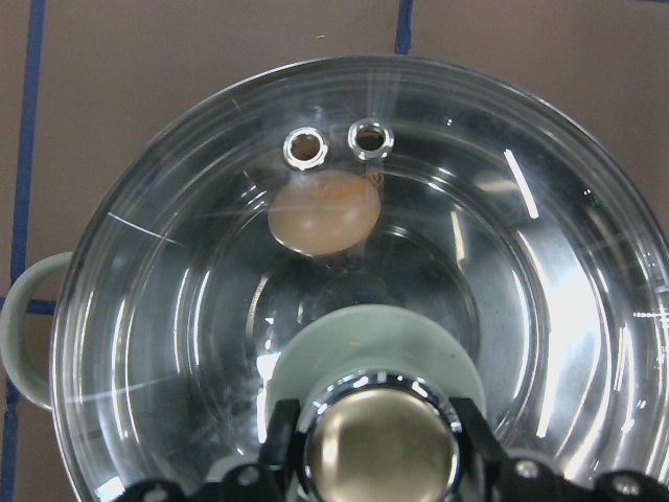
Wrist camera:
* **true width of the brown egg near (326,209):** 0.059m
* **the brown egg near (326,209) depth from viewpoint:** 0.258m
